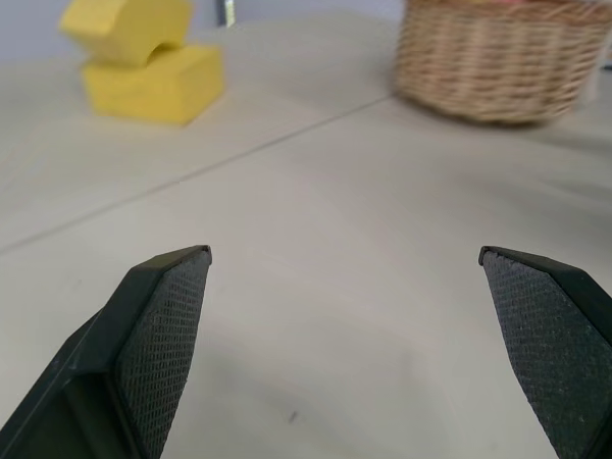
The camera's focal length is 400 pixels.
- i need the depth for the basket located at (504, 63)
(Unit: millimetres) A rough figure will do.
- The basket located at (504, 63) has a depth from the camera of 350 millimeters.
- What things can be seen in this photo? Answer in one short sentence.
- There are yellow blocks, a wicker basket, a pale tabletop and two dark gripper fingers.
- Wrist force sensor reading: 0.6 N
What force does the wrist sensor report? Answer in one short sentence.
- The wrist sensor reports a force of 0.6 N.
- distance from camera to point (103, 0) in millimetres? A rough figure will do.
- Point (103, 0) appears at a camera distance of 348 millimeters.
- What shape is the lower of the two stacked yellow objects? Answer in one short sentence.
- It is a rectangular block.
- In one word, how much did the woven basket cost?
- Unknown
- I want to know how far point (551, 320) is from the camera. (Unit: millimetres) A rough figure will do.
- The range from the camera to point (551, 320) is 74 millimeters.
